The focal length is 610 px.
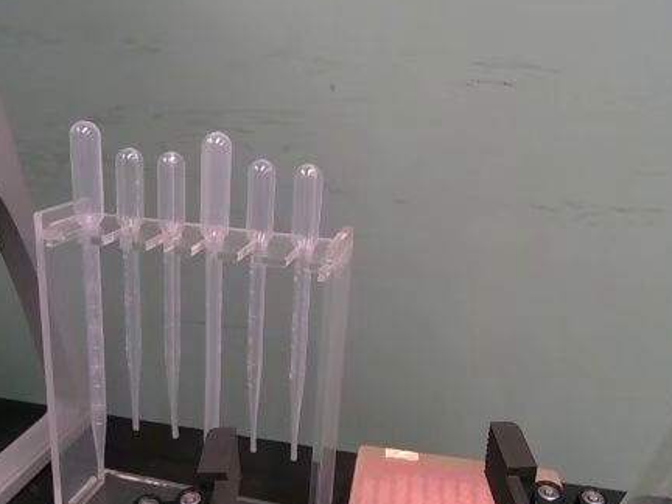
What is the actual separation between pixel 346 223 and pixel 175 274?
40.7cm

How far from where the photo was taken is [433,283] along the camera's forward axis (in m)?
0.71

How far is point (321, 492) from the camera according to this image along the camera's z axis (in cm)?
32.3

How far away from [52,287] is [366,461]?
0.643 feet

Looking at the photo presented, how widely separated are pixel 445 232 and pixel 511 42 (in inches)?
8.24

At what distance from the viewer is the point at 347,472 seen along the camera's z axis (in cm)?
42.9

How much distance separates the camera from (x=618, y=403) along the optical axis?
0.73 meters

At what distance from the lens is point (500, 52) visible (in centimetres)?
62.8

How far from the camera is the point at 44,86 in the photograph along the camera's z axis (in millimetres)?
707

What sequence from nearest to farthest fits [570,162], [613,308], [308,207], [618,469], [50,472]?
[308,207], [50,472], [570,162], [613,308], [618,469]

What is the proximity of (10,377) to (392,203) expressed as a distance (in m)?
0.59

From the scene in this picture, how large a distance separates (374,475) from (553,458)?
508 millimetres

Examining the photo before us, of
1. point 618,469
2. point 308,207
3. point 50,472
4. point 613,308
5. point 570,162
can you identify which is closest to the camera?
point 308,207

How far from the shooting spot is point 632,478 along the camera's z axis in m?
0.76

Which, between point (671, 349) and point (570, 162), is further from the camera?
point (671, 349)

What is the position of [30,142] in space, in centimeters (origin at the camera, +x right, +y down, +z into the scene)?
(-37.1, -13.3, 72.9)

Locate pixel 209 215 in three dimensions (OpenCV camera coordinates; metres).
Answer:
(-0.063, -0.018, 0.301)

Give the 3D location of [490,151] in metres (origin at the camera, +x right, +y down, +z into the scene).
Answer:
(0.165, -0.107, 0.659)

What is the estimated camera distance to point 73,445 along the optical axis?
35.4 cm

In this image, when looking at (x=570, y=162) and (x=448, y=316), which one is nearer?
(x=570, y=162)

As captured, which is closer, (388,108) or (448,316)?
(388,108)

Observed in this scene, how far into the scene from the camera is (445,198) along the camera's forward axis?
681 millimetres

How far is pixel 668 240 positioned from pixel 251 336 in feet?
1.74
